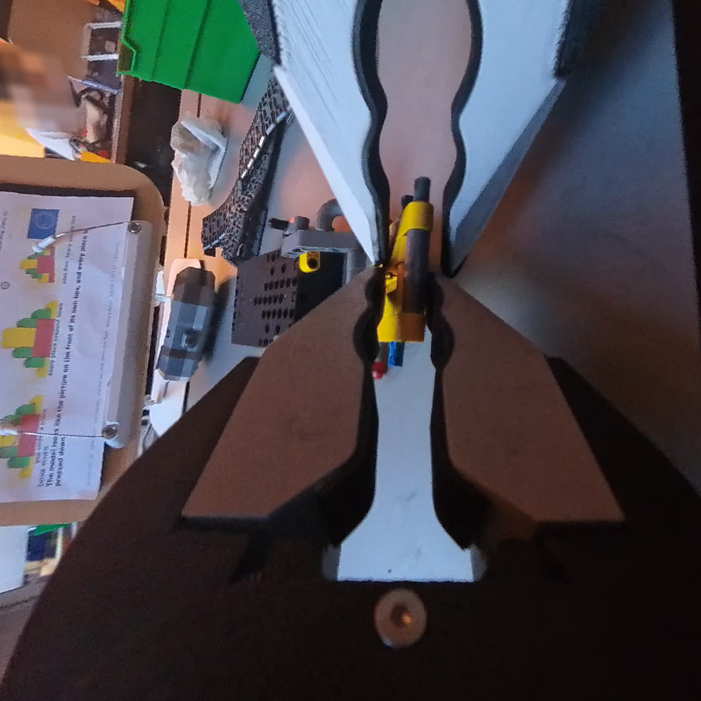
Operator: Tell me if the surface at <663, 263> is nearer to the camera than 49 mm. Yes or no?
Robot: no
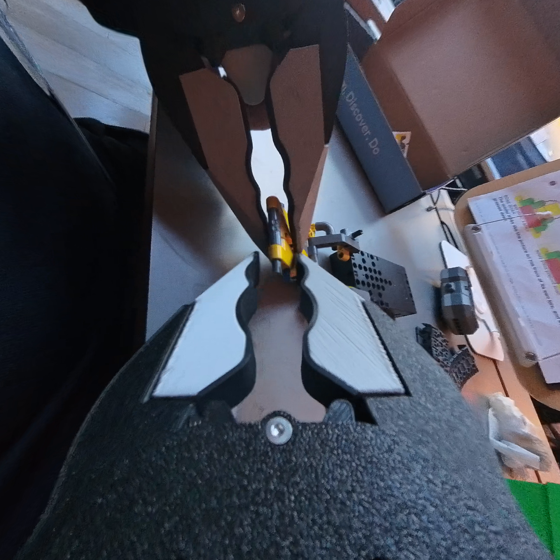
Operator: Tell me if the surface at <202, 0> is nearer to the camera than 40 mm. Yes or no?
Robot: no
